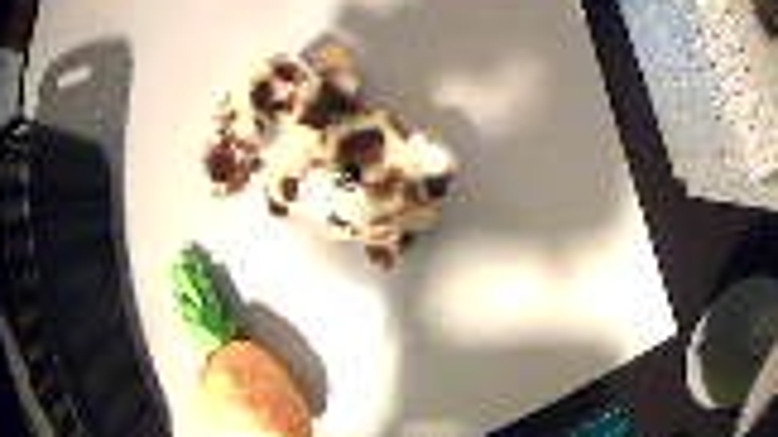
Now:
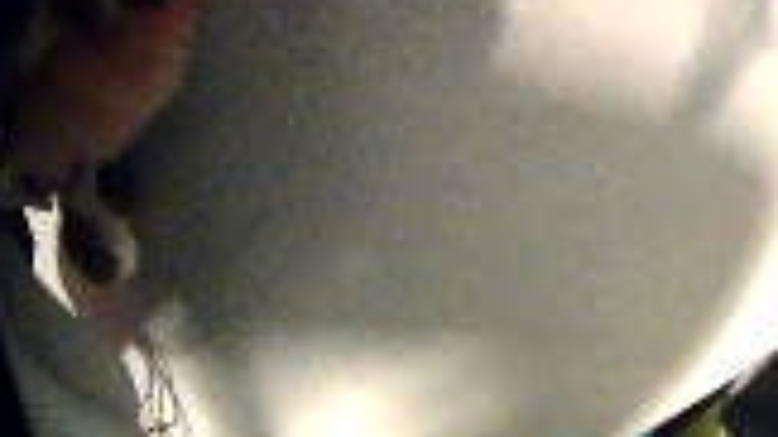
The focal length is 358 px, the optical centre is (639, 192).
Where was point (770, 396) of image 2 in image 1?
out of view
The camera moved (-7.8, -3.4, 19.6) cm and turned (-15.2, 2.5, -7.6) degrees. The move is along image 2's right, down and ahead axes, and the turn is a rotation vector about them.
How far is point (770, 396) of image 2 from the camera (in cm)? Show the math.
Same point in image 1: out of view, so can't triangulate
Depth by eye ≈ 73.1 cm
